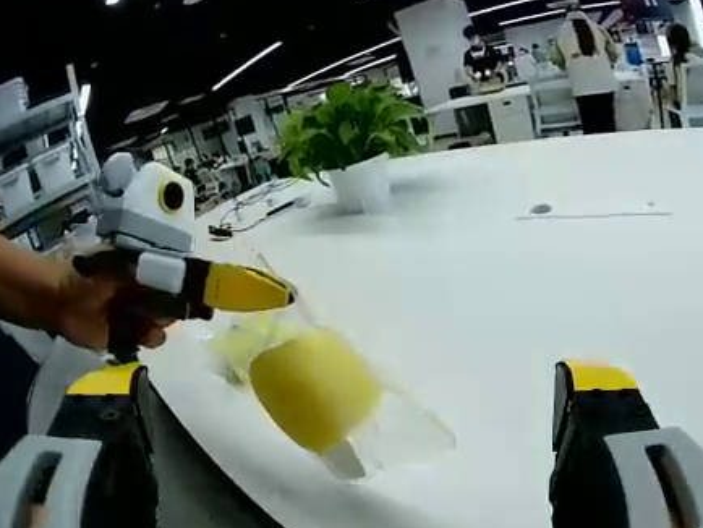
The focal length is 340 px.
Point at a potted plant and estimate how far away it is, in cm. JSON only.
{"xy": [347, 135], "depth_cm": 70.7}
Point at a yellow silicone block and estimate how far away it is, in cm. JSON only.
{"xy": [315, 386], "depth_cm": 16.1}
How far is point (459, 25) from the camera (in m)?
4.85
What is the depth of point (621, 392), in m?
0.06
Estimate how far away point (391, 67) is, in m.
5.50
